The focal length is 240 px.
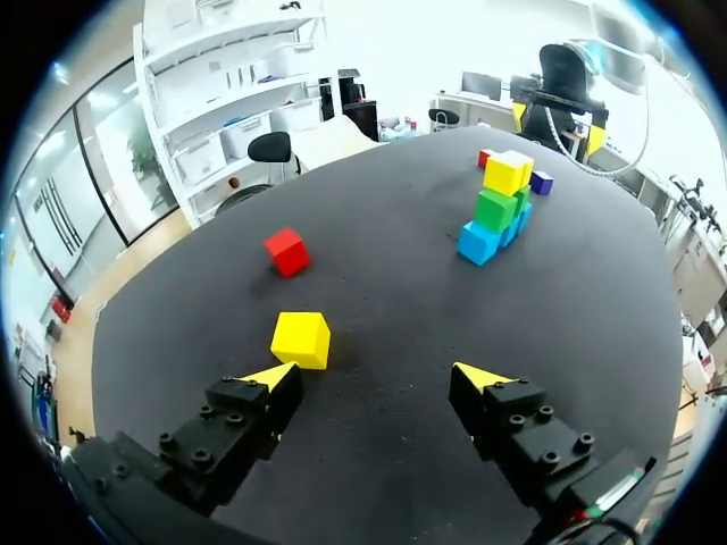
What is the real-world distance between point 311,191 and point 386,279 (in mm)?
213

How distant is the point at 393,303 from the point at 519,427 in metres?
0.14

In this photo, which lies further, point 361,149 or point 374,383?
point 361,149

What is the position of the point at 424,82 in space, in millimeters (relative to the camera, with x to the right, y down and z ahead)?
(571, -2246, 2026)

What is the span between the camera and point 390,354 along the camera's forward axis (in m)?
0.16

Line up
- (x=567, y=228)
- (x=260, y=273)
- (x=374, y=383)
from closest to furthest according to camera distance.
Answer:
(x=374, y=383) < (x=260, y=273) < (x=567, y=228)

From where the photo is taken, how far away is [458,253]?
8.97 inches

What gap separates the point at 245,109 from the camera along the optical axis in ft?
4.00

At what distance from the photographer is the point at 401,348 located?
166mm

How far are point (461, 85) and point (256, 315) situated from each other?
144.72 inches

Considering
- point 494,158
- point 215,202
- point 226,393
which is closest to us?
point 226,393

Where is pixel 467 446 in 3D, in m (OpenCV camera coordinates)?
(0.058, 0.106, 0.113)

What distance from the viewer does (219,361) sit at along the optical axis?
0.525 ft

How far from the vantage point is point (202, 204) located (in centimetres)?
122.7

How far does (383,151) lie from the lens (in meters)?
0.44

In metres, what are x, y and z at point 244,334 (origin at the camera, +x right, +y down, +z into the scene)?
(-0.110, 0.048, 0.179)

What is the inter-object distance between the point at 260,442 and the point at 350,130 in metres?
1.65

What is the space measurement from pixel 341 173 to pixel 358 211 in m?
0.13

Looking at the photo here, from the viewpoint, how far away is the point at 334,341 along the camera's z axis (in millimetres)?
174

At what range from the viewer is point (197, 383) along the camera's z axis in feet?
0.47

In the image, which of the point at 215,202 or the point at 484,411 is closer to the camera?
the point at 484,411

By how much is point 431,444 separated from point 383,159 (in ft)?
1.42

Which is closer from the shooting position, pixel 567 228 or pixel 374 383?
pixel 374 383
